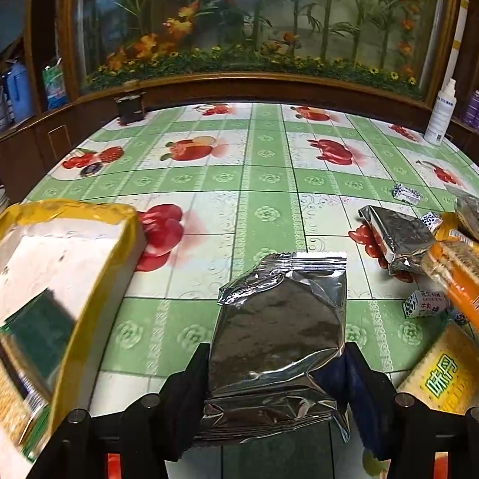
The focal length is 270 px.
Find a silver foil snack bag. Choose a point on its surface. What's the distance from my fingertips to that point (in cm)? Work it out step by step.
Where the fingertips would meet: pixel (276, 348), depth ≈ 13.1 cm
Silver foil snack bag: pixel (278, 328), depth ≈ 11.2 cm
Ahead = object depth - fingertip depth = 11.2 - 13.1 = -1.9 cm
Right of the fingertips ≈ 0.1 cm
Down from the fingertips ≈ -1.4 cm
Straight-line distance = sqrt(ahead^2 + right^2 + down^2) = sqrt((-1.9)^2 + 0.1^2 + (-1.4)^2) = 2.4 cm
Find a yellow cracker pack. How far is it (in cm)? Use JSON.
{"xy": [446, 372], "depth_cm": 14.0}
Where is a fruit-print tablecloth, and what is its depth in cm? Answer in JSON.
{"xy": [263, 184], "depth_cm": 28.1}
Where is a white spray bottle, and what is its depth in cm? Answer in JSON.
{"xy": [440, 115], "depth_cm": 43.1}
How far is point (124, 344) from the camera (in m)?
0.15
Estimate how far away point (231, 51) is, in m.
0.87
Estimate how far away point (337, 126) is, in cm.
44.2
